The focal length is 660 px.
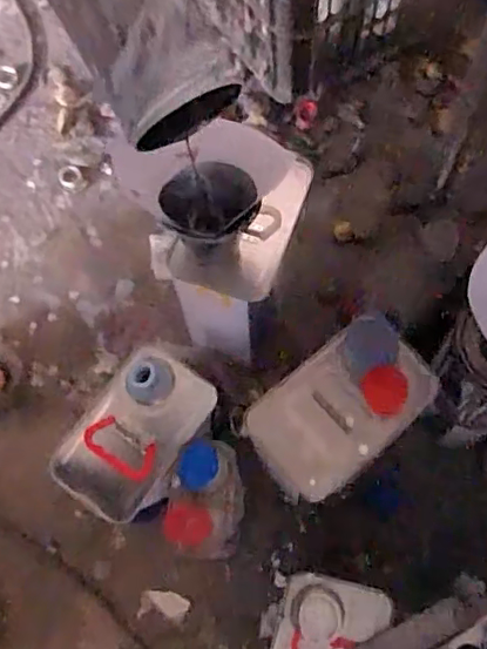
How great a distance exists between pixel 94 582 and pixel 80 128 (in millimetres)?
623

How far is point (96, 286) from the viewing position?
0.920m

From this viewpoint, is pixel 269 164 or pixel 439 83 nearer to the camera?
pixel 269 164

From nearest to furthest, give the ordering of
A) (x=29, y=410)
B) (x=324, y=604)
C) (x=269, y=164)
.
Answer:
(x=269, y=164), (x=324, y=604), (x=29, y=410)

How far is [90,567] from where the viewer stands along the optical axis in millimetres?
804

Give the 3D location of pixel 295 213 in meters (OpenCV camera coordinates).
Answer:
(0.056, -0.111, 0.668)

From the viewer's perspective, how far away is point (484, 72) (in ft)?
3.057

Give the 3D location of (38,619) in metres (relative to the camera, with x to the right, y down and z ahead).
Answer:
(-0.235, 0.347, 0.783)

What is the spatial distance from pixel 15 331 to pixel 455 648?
651 millimetres

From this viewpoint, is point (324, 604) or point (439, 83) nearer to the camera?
point (324, 604)

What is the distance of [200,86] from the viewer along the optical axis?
0.439 m

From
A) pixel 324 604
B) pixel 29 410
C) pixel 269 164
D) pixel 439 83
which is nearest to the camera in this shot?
pixel 269 164

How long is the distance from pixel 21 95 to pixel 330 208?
1.598 ft

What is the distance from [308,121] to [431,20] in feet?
0.733

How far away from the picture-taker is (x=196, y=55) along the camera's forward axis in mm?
427

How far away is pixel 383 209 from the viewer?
0.921 m

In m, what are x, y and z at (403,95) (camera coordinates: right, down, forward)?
(0.242, -0.338, 0.970)

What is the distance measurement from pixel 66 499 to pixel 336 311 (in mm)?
415

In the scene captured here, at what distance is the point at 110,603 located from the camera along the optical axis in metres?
0.786

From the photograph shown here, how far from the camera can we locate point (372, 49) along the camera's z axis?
95.9 cm

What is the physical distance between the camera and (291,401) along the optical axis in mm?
585

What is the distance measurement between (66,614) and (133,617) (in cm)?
7.8
